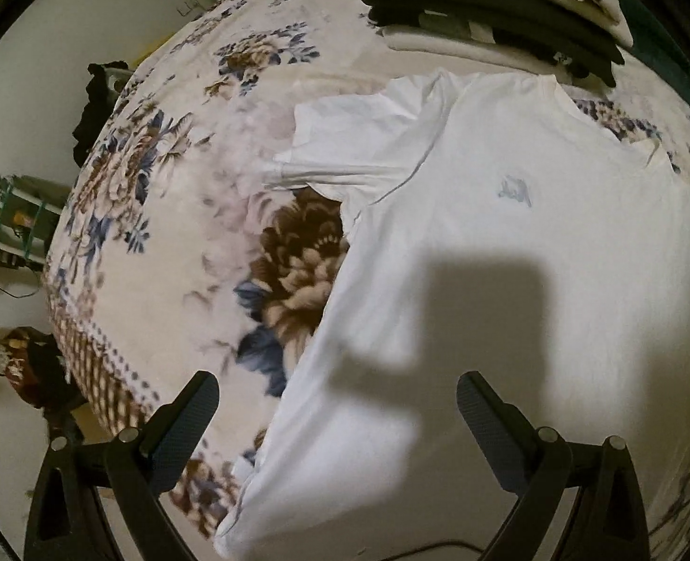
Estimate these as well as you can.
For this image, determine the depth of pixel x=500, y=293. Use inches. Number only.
7.8
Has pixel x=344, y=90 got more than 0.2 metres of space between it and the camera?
yes
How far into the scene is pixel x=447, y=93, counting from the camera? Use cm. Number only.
24.0
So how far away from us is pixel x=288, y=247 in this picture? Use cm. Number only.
24.1
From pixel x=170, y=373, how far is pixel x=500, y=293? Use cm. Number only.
31.3
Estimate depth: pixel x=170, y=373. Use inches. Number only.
9.7
